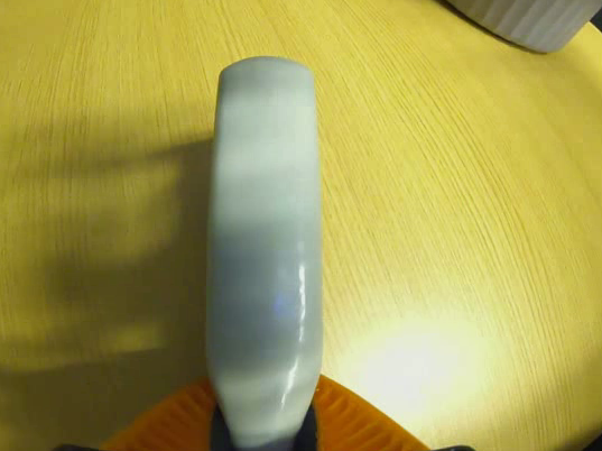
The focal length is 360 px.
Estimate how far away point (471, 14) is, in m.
0.25
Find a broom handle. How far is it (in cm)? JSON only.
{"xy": [264, 250], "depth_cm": 10.7}
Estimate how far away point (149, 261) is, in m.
0.18
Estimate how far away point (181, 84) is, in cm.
22.4
